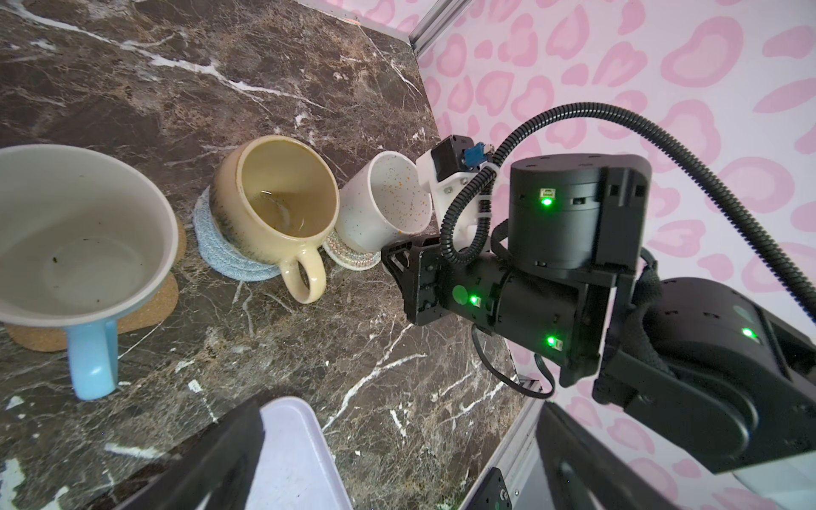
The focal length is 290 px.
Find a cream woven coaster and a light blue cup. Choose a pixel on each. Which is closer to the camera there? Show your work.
Cream woven coaster: at (349, 260), depth ≈ 35.9 cm
Light blue cup: at (80, 238), depth ≈ 20.9 cm
Comparison: 20.9 < 35.9
Closer: light blue cup
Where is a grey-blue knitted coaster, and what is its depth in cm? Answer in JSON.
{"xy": [230, 264], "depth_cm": 27.2}
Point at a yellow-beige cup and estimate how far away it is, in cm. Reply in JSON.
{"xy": [273, 207], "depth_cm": 31.1}
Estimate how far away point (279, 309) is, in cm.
29.9
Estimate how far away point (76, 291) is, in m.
0.20
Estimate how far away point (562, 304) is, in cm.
17.6
